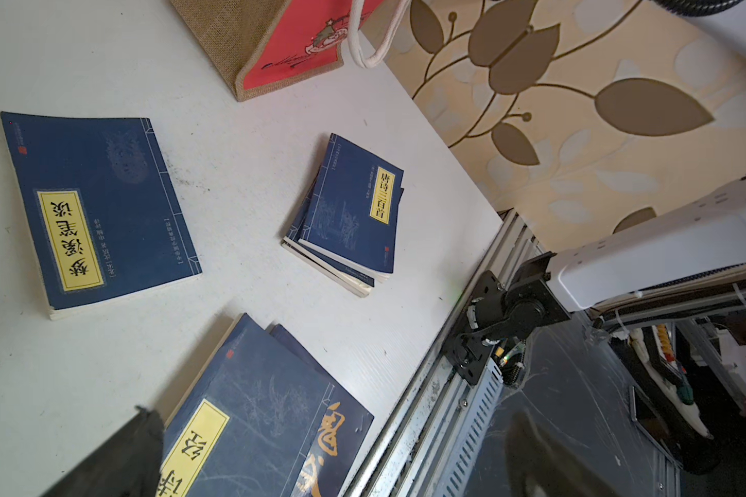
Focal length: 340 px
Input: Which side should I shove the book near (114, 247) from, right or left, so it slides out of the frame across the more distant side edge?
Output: Left.
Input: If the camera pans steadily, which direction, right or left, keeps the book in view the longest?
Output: Left.
